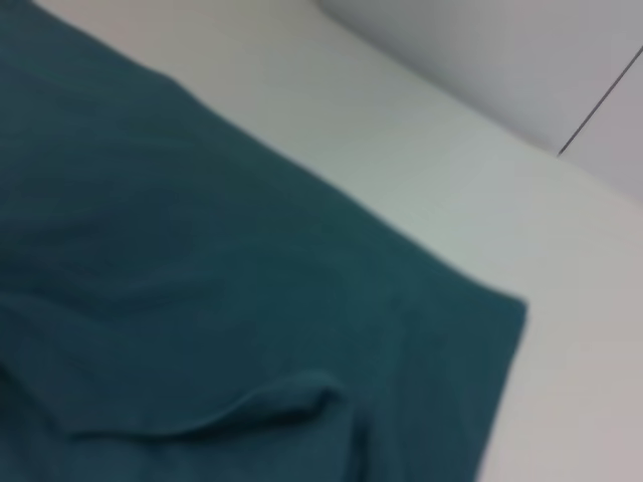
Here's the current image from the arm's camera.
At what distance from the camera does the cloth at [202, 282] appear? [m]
0.384

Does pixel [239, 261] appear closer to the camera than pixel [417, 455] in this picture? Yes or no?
no

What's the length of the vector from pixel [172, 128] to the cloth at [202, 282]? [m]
0.170

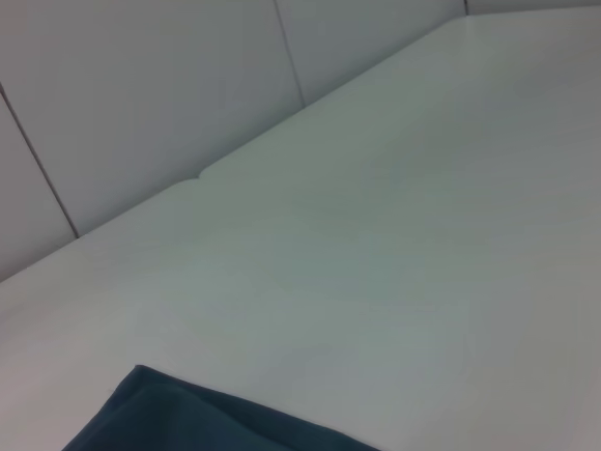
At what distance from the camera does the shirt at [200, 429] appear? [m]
0.388

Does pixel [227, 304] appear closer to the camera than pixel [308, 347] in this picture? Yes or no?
no

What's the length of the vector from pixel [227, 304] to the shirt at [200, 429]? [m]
0.145

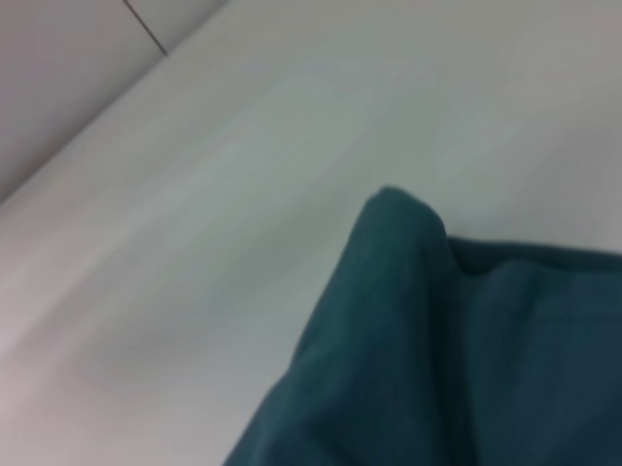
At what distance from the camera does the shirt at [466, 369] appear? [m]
0.234

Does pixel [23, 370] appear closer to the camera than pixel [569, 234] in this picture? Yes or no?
no

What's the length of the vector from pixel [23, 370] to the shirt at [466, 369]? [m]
0.325

